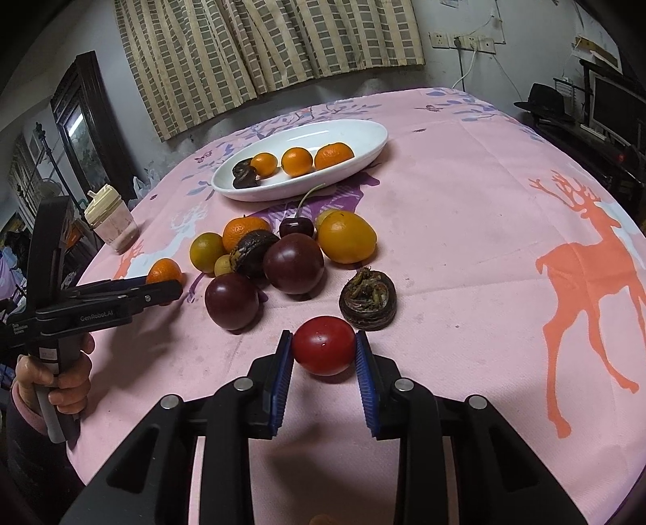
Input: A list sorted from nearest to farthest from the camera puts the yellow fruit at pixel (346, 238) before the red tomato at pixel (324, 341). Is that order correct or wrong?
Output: wrong
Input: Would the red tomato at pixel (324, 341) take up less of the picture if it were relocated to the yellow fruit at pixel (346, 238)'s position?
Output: yes
